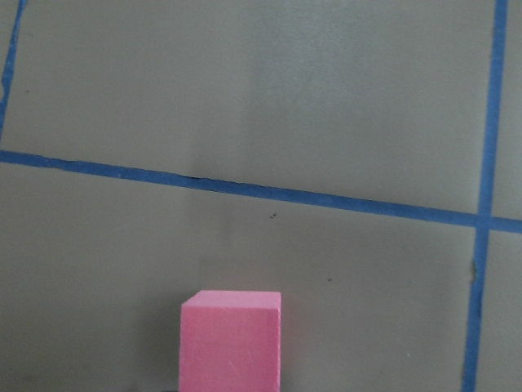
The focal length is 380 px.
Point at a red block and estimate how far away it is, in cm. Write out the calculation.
Location: (231, 328)
Edge pixels: (180, 341), (280, 341)
Apparent span = 280 - 180 = 100 px
Actual span ≈ 6.1 cm
Distance from the camera = focal length · actual span / apparent span = 380 · 6.1 / 100 = 23.2 cm
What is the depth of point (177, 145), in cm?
30.5
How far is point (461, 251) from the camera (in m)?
0.285
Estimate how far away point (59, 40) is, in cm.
32.0
